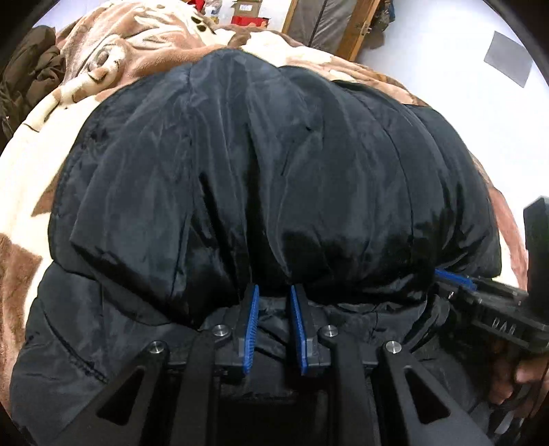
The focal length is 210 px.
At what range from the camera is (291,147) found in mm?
98

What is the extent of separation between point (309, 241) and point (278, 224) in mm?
16

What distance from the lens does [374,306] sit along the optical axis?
0.112m

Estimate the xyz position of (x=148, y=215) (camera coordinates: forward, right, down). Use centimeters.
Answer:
(7.9, -5.3, -0.9)

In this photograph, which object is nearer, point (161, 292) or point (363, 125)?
point (161, 292)

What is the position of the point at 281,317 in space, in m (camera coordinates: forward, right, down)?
(0.098, 0.005, 0.040)

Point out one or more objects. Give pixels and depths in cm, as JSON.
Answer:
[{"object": "large black padded jacket", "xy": [268, 164], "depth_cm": 9.2}]

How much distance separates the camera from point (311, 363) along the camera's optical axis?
0.061 meters

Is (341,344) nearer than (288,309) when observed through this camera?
Yes

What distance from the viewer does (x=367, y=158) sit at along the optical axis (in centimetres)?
10.1

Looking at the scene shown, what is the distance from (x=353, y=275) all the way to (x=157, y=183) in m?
0.106

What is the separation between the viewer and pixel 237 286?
10.3cm

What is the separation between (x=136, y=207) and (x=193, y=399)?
0.076 m

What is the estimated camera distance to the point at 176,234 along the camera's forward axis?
0.282ft

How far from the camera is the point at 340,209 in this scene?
9.6 centimetres

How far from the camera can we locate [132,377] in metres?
0.046

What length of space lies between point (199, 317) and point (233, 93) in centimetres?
12.0
